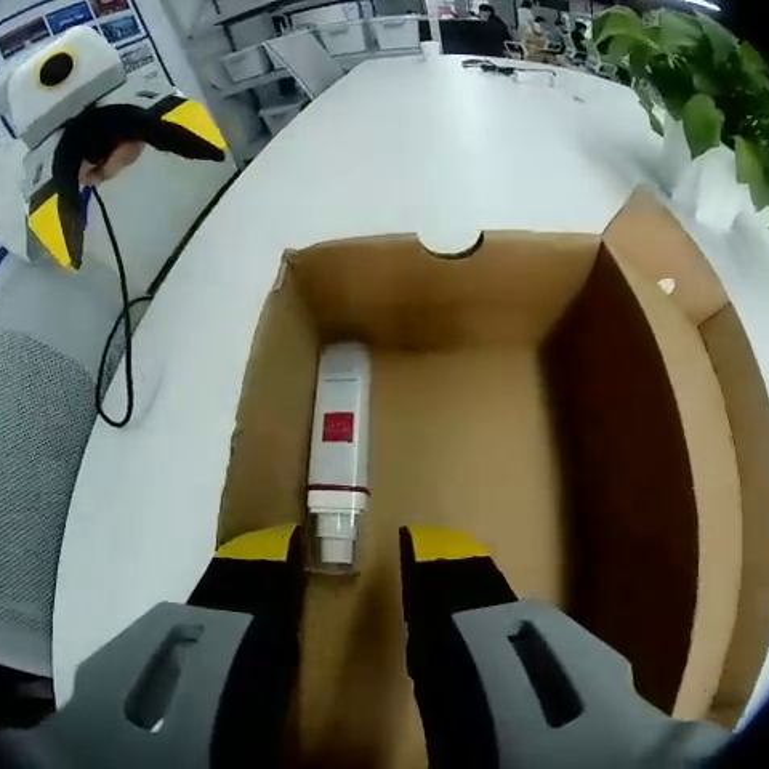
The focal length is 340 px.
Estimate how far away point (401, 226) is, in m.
0.273
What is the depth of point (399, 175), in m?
0.321
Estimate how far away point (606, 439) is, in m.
0.121
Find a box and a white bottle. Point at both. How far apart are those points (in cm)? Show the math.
Box: pixel (559, 417), depth ≈ 16.4 cm
White bottle: pixel (338, 460), depth ≈ 15.2 cm
Offset in the image plane ≈ 12.5 cm
Depth offset = 16.4 - 15.2 = 1.2 cm
Straight-line distance = √(offset in the image plane² + depth offset²) = √(12.5² + 1.2²) = 12.6 cm
